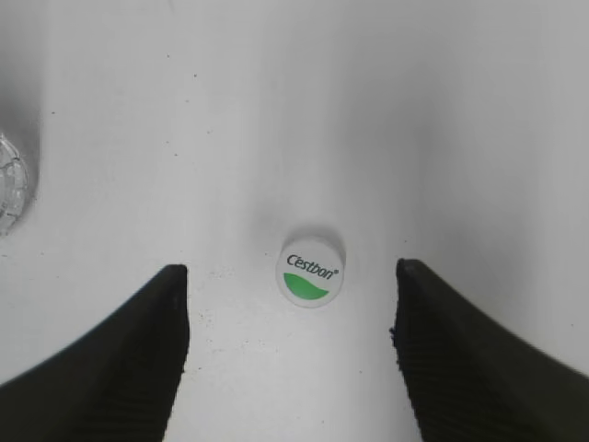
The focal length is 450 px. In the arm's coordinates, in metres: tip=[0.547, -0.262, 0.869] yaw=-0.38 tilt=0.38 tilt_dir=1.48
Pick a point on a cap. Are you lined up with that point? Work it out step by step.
Cap: at (312, 271)
Going straight down, the gripper lands at: (308, 252)
Gap right in the picture ≈ 0.002 m
Gap up in the picture ≈ -0.008 m
Picture right, in the arm's axes = (cos(yaw), sin(yaw)) = (cos(-0.38), sin(-0.38)) = (0.929, -0.371)
Picture up, in the arm's axes = (-sin(yaw), cos(yaw)) = (0.371, 0.929)
Move = gap right · picture right + gap up · picture up = 0.002 · (0.929, -0.371) + (-0.008) · (0.371, 0.929) = (-0.001, -0.008) m
Target = tip + move = (0.547, -0.262) + (-0.001, -0.008) = (0.546, -0.270) m
Distance to move = √((-0.001)² + (-0.008)²) = 0.008 m
Lined up (within 0.02 m)? 0.008 < 0.02, so yes
